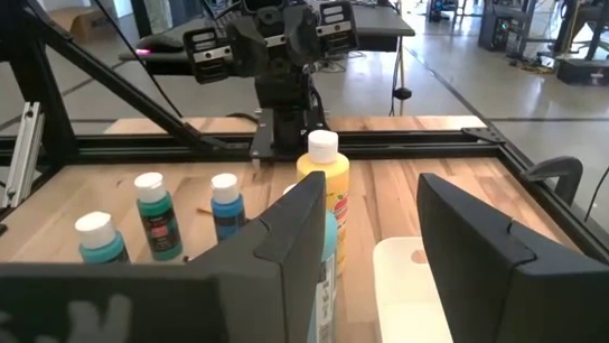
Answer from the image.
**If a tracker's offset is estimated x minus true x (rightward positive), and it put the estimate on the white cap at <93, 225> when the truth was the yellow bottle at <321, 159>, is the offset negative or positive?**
Negative.

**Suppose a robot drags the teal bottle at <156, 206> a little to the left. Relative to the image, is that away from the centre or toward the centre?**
Away from the centre.

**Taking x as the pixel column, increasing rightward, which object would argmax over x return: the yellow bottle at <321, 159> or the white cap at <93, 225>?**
The yellow bottle.

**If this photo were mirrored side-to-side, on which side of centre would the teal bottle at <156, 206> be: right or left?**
Right.

